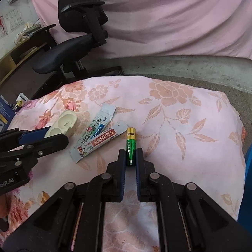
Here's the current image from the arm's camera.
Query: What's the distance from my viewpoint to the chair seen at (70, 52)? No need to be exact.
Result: 41 centimeters
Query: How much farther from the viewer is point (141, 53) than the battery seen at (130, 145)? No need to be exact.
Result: 63 centimeters
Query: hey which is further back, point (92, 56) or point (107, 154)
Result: Point (92, 56)
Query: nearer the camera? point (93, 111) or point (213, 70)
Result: Point (93, 111)
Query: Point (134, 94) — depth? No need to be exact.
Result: 16 centimeters
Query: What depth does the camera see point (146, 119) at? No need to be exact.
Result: 14 centimeters
